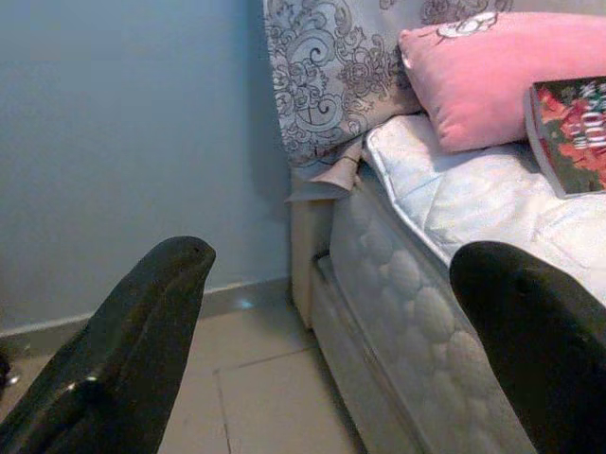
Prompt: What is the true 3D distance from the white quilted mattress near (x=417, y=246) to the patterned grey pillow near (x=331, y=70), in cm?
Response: 30.2

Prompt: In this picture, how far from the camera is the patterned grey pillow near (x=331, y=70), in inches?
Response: 23.3

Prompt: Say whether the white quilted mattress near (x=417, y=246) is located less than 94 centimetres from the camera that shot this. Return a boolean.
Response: true

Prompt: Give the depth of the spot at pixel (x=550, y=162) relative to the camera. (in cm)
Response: 44.1

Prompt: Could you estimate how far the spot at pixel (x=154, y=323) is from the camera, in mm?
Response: 68

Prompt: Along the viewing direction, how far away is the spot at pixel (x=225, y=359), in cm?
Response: 93.7

